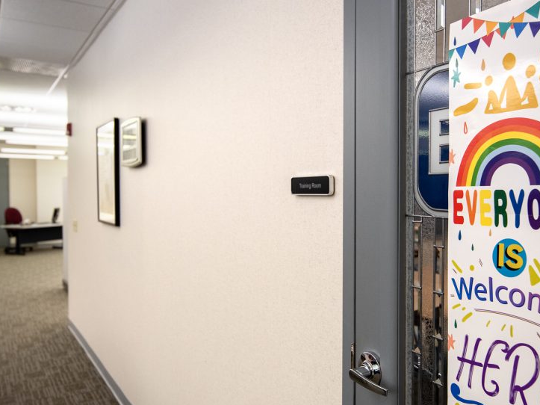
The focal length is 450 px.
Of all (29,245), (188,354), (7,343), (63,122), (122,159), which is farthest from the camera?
(29,245)

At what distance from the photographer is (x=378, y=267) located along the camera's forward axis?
37.0 inches

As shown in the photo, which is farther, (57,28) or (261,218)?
(57,28)

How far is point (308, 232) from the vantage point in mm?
1164

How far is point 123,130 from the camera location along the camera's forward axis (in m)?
2.55

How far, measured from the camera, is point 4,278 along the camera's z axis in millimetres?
6822

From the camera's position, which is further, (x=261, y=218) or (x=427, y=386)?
(x=261, y=218)

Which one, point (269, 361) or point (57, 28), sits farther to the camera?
point (57, 28)

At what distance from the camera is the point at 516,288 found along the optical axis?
2.30ft

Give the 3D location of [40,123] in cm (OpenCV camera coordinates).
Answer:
(-346, -119, 699)

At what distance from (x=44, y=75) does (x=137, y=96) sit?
2.43 meters

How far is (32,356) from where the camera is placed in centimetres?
355

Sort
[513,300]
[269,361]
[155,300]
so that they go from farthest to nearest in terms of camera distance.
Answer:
[155,300]
[269,361]
[513,300]

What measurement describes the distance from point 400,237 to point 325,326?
1.13ft

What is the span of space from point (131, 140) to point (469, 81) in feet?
6.40

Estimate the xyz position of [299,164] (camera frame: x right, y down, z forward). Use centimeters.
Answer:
(8, -10, 119)

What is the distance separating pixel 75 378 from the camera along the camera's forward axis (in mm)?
3113

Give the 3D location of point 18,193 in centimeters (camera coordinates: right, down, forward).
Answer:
(-613, -22, 1128)

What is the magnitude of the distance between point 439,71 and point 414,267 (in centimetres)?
38

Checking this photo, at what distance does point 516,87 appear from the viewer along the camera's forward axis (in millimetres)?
695

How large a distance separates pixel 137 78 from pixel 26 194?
10.4 m

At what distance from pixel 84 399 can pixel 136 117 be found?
1755 millimetres

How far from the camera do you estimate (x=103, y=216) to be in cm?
301
